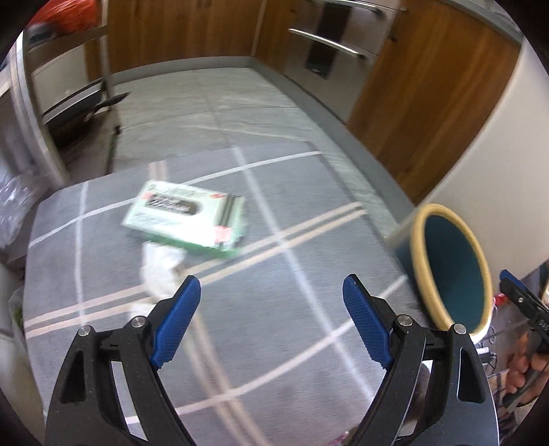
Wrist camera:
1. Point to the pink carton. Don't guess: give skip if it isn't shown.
skip
2. Locate a grey checked cloth and estimate the distance from the camera (cm). Don't guess: give skip if it isn't shown.
(x=292, y=343), 18 cm
